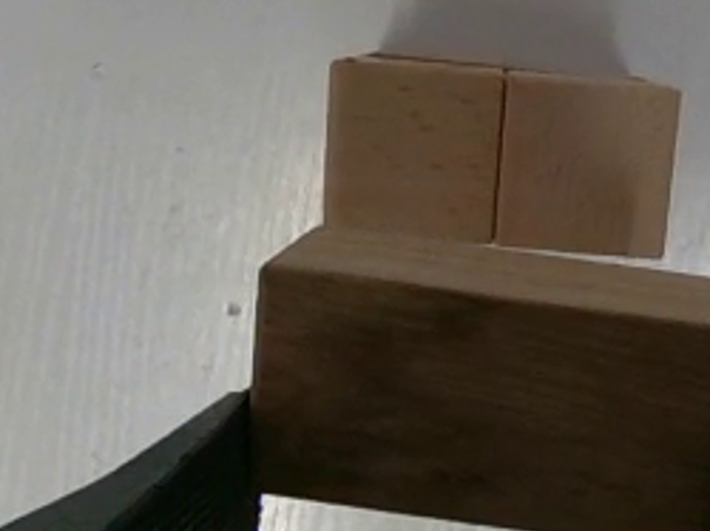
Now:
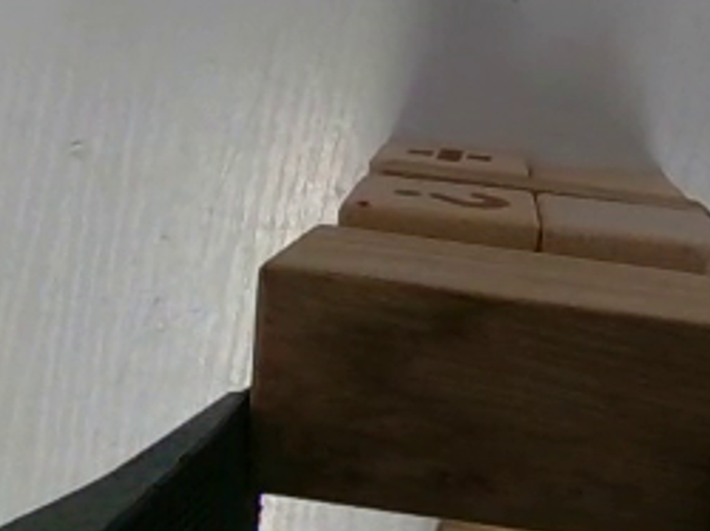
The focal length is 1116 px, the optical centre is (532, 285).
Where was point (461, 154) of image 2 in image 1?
[442, 61]
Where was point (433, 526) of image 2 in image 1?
hidden
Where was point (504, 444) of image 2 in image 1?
moved
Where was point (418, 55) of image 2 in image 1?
out of view
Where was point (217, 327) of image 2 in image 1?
[229, 231]
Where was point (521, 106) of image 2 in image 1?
[495, 16]
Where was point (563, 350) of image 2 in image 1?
moved
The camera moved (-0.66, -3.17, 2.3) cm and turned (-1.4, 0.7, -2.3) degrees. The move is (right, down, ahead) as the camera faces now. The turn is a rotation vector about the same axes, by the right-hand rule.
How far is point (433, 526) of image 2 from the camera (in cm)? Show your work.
Match in image 1: hidden, so can't triangulate
Depth by eye ≈ 25.5 cm
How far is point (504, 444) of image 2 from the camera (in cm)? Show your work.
Match in image 1: it moved, so can't triangulate
Depth by eye ≈ 13.8 cm
